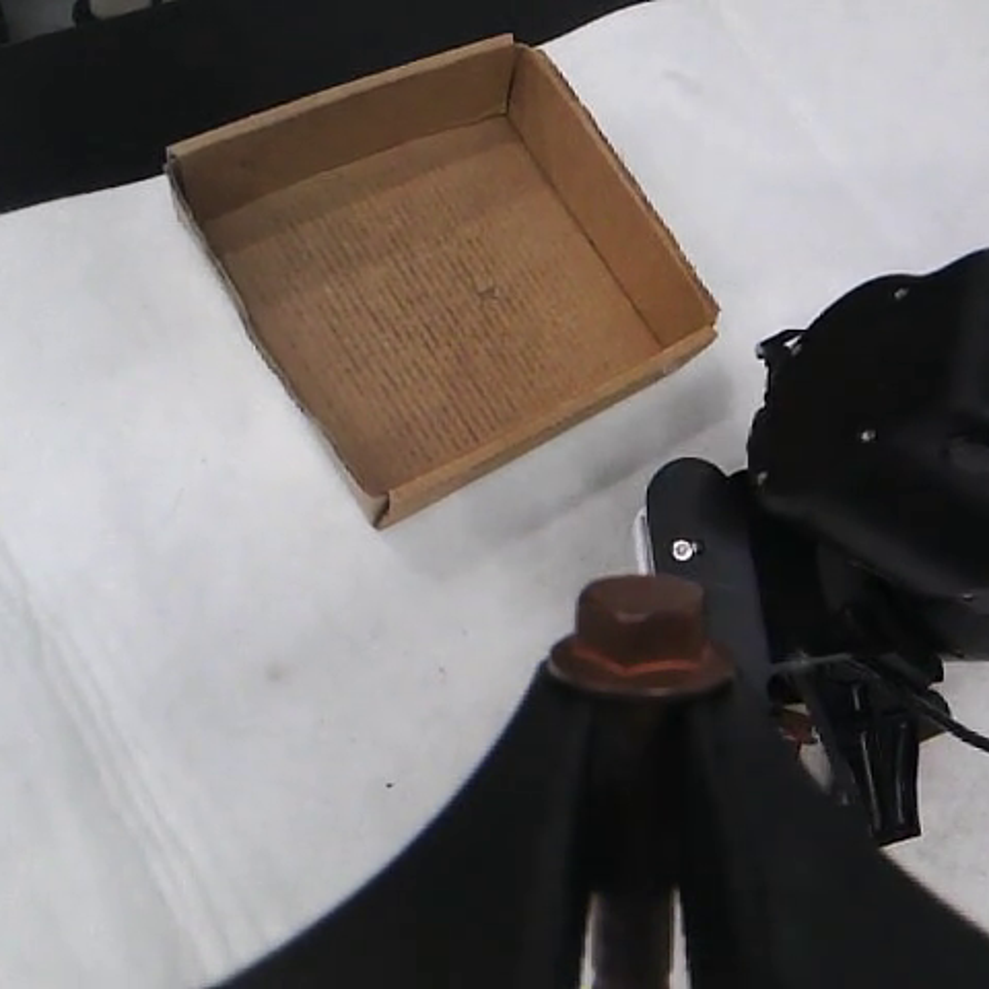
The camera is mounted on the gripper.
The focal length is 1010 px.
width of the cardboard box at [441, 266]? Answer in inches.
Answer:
6.5 inches, roughly.
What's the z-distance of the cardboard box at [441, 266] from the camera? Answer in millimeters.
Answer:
That's 424 millimeters.
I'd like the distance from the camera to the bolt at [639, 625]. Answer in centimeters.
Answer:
Estimated at 10.4 centimeters.
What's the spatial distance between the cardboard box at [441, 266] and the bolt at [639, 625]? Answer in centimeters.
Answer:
Estimated: 34.2 centimeters.
